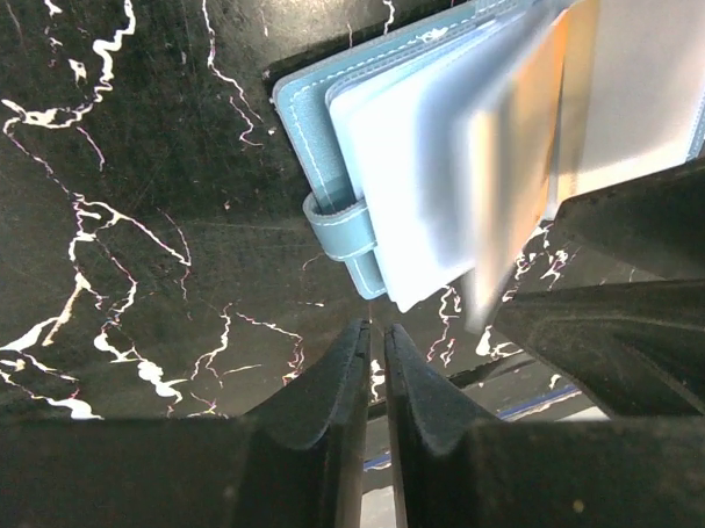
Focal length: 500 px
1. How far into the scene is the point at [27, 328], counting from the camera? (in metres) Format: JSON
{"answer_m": 0.169}
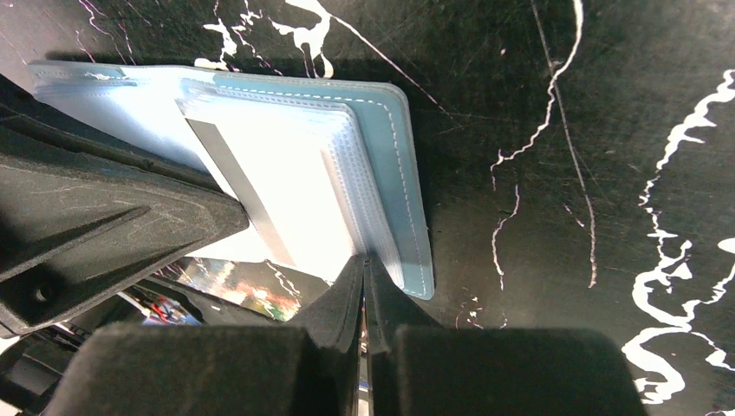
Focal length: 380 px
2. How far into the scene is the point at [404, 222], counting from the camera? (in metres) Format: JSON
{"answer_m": 0.126}
